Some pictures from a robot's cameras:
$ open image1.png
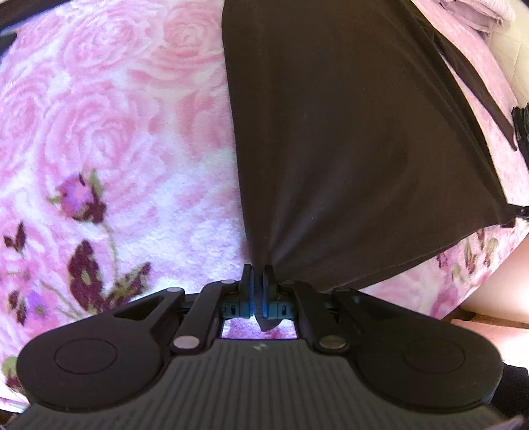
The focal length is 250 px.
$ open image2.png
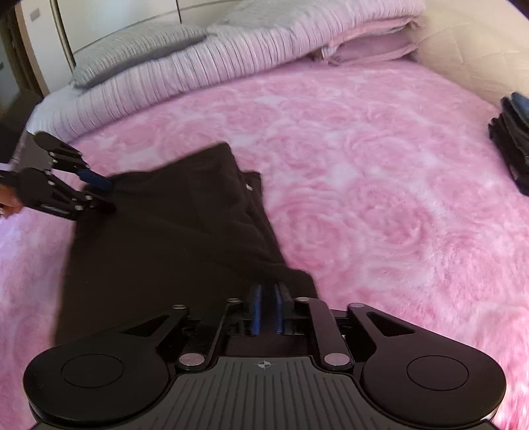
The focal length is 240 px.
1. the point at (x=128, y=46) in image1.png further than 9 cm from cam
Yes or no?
yes
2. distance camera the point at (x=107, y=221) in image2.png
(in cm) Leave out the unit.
27.5
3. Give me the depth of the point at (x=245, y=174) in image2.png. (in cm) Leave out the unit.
29.7
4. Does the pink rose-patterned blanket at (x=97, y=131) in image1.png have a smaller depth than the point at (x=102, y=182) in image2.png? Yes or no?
yes
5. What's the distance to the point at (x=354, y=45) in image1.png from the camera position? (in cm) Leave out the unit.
25.5
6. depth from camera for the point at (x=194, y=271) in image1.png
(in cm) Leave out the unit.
17.6
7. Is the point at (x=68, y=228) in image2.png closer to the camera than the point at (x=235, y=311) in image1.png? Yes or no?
no
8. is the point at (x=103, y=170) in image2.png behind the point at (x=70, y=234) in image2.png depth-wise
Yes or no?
yes
